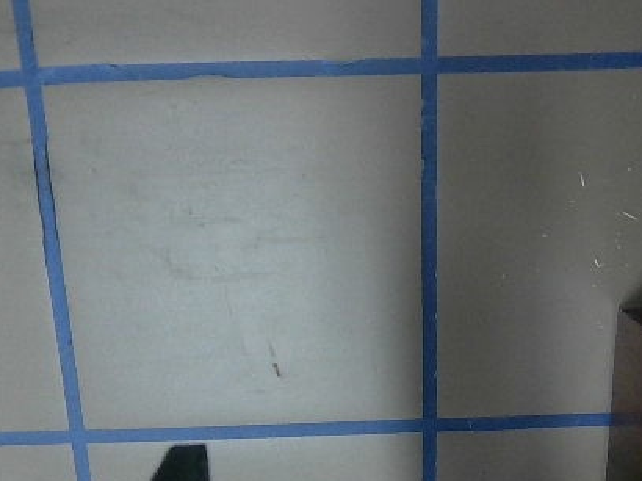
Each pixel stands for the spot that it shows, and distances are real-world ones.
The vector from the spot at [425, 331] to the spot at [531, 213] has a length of 94 millimetres.
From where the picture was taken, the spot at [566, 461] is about 448 millimetres away.
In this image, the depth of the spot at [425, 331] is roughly 435 millimetres.
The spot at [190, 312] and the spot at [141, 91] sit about 129 millimetres from each other.
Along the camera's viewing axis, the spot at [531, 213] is 418 millimetres out.
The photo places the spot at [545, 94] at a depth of 404 millimetres.
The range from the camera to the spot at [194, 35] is 405 millimetres.
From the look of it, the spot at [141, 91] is 413 millimetres from the camera.
